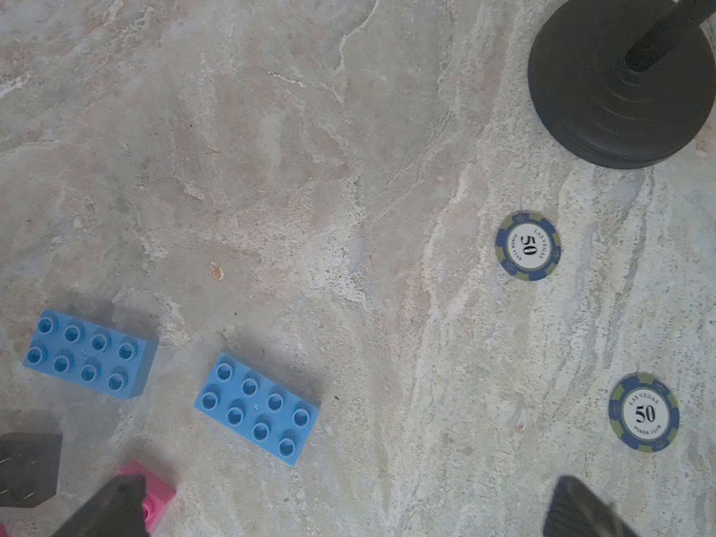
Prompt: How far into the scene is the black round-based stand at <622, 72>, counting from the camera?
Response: 11.6 inches

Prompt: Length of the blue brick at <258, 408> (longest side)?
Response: 2.5 inches

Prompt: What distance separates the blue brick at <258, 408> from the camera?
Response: 10.3 inches

